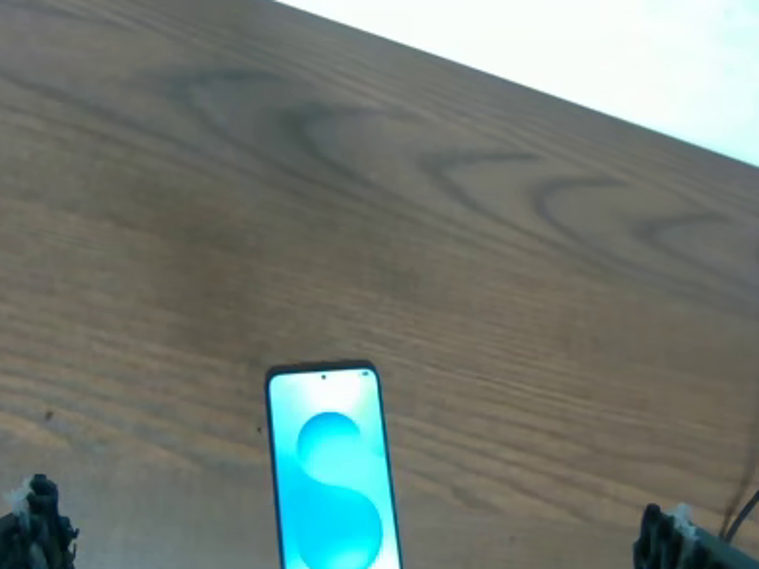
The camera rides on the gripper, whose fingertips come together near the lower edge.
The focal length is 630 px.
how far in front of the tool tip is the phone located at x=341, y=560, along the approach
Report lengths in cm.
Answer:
21.1cm
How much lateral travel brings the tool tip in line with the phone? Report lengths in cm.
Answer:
1.0cm to the left
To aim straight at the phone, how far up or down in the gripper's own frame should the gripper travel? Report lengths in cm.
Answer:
22.4cm down
